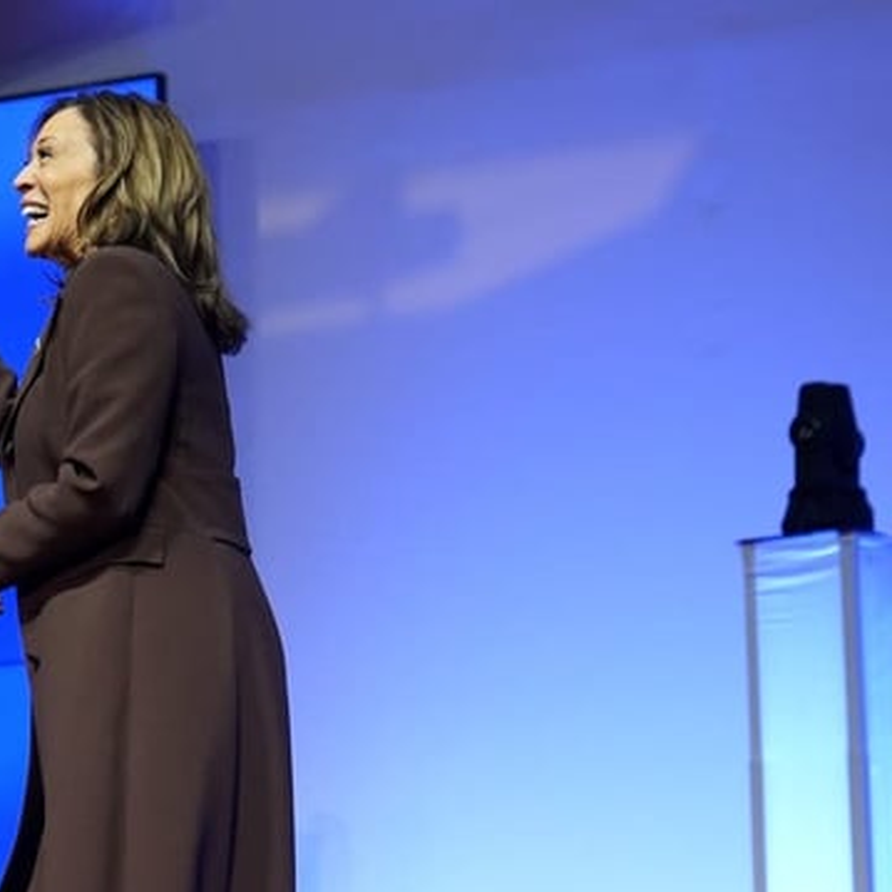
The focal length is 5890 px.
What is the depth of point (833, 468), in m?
6.29
